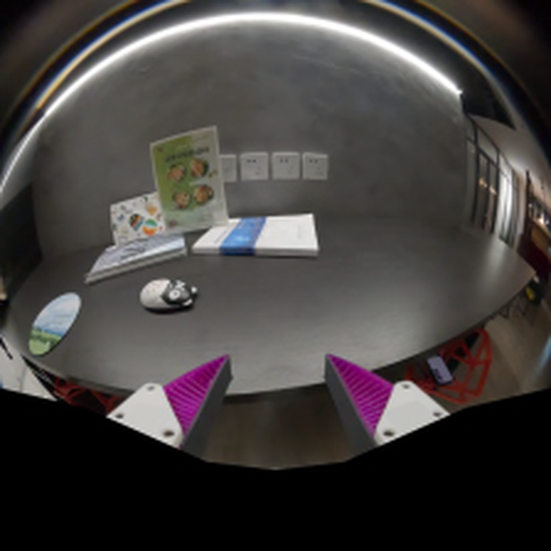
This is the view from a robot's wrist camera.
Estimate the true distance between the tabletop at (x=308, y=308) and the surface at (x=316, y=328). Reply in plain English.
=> The vector from the tabletop at (x=308, y=308) to the surface at (x=316, y=328) has a length of 1.7 in.
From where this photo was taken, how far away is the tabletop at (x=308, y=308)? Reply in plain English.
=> The camera is separated from the tabletop at (x=308, y=308) by 12.8 in.
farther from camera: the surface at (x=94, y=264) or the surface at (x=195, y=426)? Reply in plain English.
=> Looking at the surface at (x=94, y=264) and the surface at (x=195, y=426), the one further back is the surface at (x=94, y=264).
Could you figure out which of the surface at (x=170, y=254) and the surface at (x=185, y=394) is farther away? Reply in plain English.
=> Comparing the surface at (x=185, y=394) and the surface at (x=170, y=254), the more distant object is the surface at (x=170, y=254).
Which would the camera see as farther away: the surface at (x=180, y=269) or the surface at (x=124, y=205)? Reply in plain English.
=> Comparing the surface at (x=180, y=269) with the surface at (x=124, y=205), the object at greater depth is the surface at (x=124, y=205).
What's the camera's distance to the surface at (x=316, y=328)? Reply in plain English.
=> The distance between the camera and the surface at (x=316, y=328) comes out to 11.3 in.
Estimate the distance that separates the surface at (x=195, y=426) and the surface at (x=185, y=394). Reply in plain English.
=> A string stretched from the surface at (x=195, y=426) to the surface at (x=185, y=394) would measure 1.0 in.
